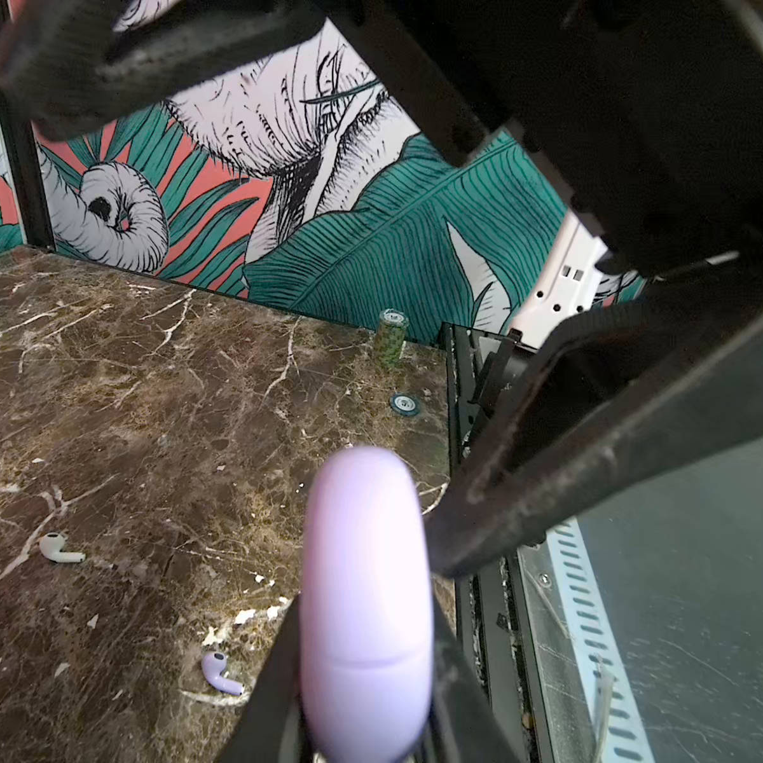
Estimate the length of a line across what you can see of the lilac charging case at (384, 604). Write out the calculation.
Physical size ≈ 2.0 cm
Edges: (300, 604), (432, 604)
Size in the image = 432 - 300 = 132 px
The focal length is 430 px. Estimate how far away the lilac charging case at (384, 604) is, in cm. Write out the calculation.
Distance from the camera = focal length · physical size / size in the image = 430 · 2.0 / 132 = 6.5 cm
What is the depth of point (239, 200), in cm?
69.6
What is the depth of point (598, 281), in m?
0.37
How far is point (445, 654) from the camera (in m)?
0.07
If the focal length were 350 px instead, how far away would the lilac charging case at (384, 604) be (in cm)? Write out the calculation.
Distance from the camera = focal length · physical size / size in the image = 350 · 2.0 / 132 = 5.3 cm
